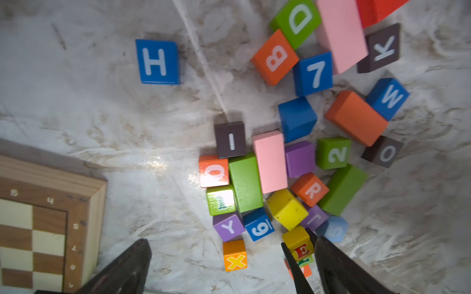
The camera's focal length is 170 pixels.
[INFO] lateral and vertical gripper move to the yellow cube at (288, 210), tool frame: Right: 5.9 centimeters; down: 4.3 centimeters
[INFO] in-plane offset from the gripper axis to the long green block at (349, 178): Right: 13.4 centimeters; down: 2.2 centimeters
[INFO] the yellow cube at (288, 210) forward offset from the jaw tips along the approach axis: 6.9 centimeters
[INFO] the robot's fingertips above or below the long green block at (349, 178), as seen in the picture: Below
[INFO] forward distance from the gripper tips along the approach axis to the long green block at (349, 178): 9.5 centimeters
